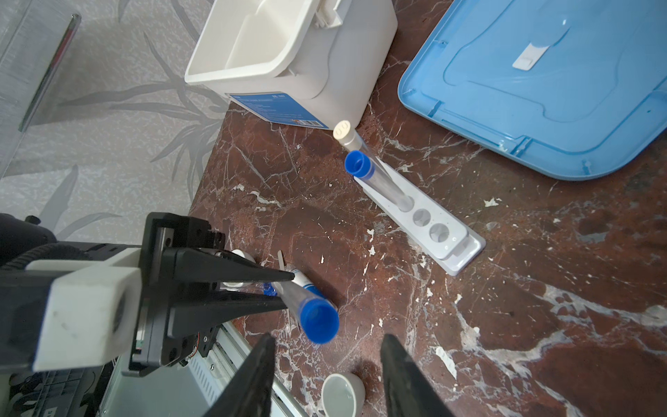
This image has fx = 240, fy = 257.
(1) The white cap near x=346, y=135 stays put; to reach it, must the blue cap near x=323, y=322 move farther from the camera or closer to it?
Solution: Farther.
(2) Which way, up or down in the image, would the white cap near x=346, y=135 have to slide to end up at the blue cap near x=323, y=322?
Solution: Down.
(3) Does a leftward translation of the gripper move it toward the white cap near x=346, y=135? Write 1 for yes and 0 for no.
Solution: 0
